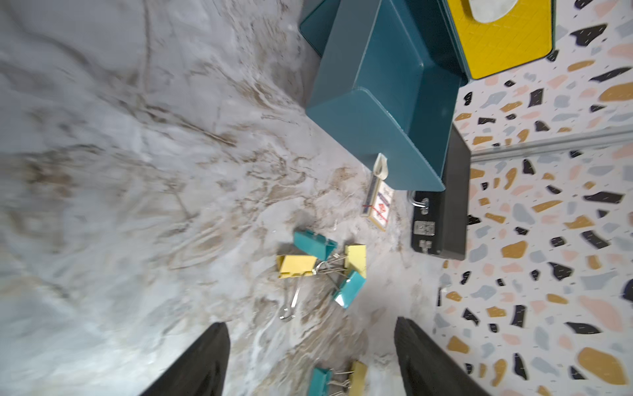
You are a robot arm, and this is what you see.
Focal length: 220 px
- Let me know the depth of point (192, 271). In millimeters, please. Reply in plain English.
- Somewhere near 205 mm.
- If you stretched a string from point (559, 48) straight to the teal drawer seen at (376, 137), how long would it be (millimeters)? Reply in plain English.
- Estimated: 501 mm.
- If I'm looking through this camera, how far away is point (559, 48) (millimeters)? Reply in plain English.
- Somewhere near 416 mm.
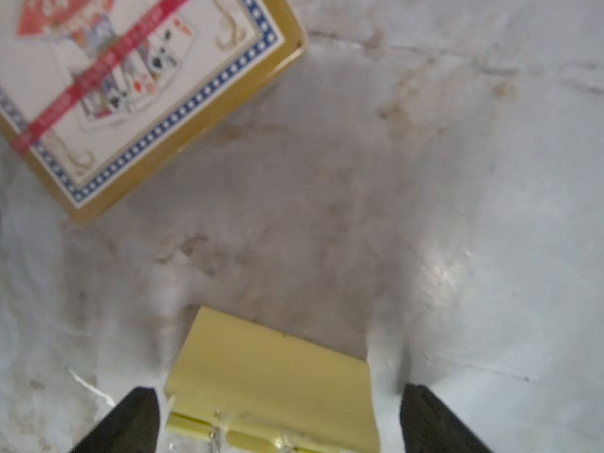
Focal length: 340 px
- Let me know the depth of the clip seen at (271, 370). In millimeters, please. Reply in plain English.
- Somewhere near 85 mm.
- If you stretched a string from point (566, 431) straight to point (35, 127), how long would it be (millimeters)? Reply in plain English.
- Estimated: 156 mm.
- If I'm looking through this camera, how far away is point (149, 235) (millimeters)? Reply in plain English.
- Somewhere near 89 mm.
